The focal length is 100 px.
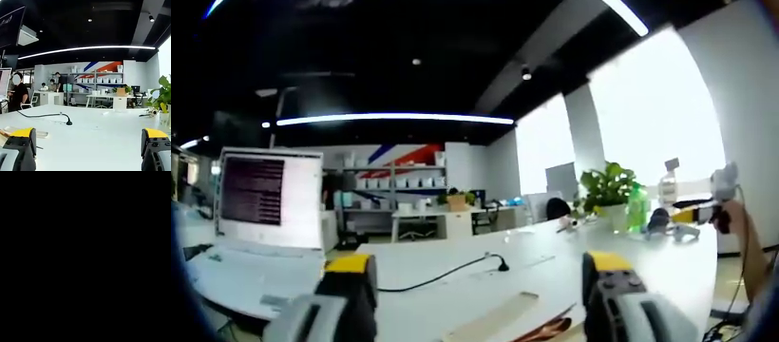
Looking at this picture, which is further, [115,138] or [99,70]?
[99,70]

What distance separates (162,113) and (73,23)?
321.8 centimetres

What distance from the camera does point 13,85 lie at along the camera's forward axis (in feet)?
6.148

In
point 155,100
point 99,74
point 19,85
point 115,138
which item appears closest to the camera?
point 115,138

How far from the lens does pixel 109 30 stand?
3.090m

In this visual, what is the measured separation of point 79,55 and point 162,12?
4551 millimetres

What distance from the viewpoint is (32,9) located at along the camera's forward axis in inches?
72.30

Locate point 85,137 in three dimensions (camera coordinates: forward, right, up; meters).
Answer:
(0.421, 0.000, -0.235)

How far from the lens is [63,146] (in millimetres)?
328

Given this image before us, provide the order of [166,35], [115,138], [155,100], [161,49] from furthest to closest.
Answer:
[161,49] → [166,35] → [155,100] → [115,138]

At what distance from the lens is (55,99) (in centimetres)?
382.5

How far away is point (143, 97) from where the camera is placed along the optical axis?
2575 millimetres

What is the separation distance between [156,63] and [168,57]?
100.4 centimetres

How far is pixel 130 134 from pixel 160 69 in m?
4.097

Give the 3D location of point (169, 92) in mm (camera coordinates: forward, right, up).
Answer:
(449, 495, -45)

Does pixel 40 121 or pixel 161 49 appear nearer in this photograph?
pixel 40 121

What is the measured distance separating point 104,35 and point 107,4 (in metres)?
1.613

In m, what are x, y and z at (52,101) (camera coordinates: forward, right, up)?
(3.637, -1.228, -0.595)

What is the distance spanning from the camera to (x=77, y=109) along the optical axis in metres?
1.042

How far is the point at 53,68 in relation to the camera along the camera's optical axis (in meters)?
5.894

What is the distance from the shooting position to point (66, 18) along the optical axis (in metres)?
2.476

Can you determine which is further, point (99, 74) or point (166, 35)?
point (99, 74)

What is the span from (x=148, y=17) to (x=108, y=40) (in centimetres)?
211.2
